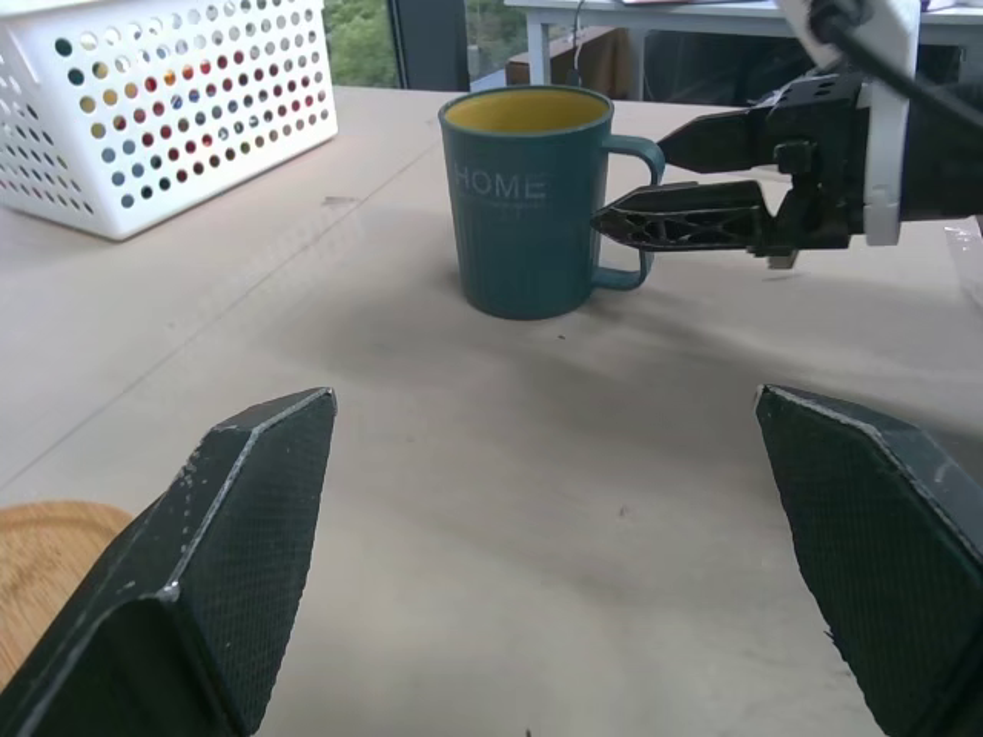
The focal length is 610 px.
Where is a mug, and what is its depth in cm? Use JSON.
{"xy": [529, 198], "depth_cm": 26.3}
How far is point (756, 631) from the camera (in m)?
0.168
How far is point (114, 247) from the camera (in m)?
0.393
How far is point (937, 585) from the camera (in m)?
0.061
